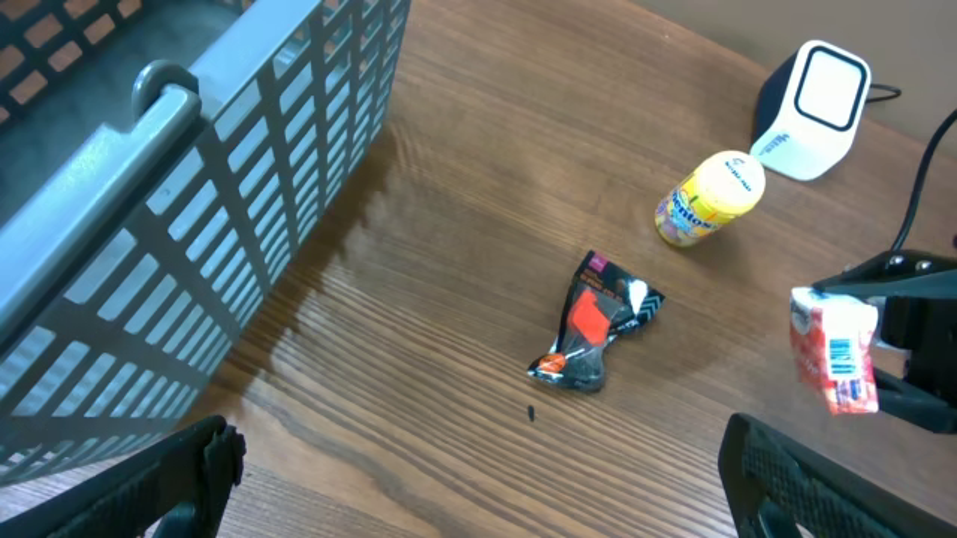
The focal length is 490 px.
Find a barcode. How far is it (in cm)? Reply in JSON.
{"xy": [839, 345], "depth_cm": 27.5}
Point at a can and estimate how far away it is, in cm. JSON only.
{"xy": [715, 195], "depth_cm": 41.8}
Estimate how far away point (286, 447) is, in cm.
35.6
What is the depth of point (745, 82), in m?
0.615
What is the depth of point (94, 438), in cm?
21.4
